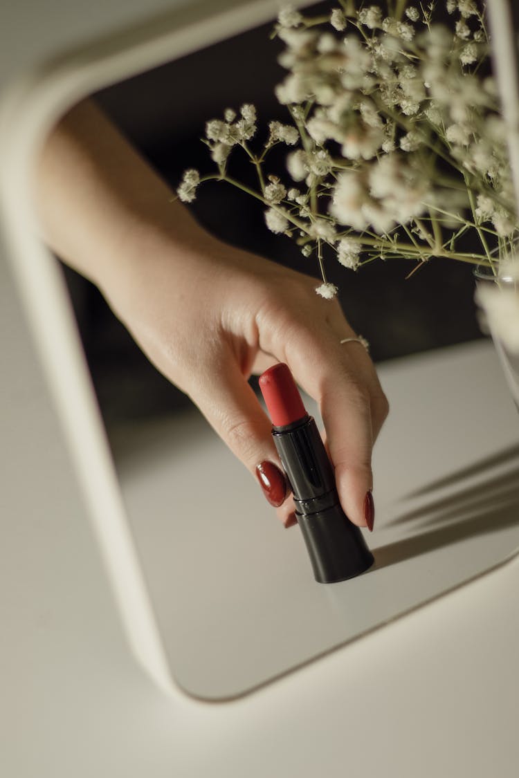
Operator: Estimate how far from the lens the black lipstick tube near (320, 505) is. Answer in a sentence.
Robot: The image puts the black lipstick tube near (320, 505) at a depth of 0.411 m.
